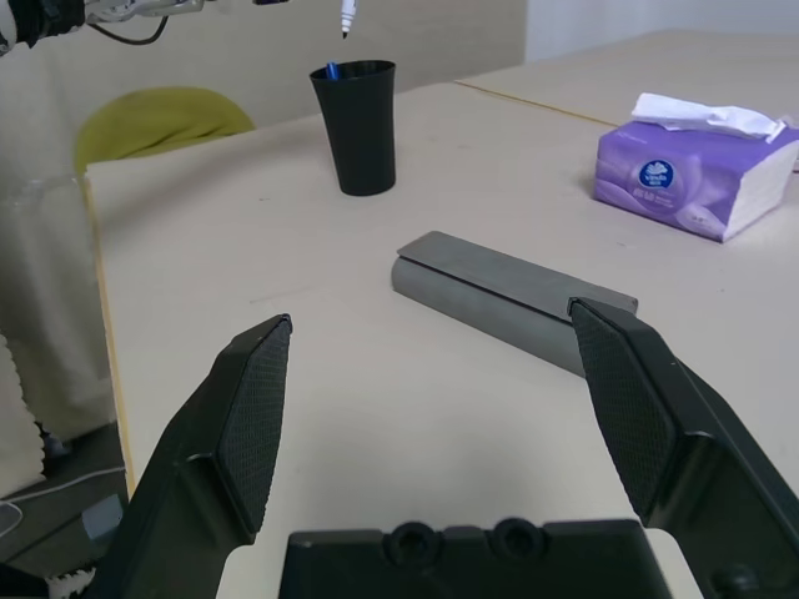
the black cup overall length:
5 inches
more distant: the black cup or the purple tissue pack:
the black cup
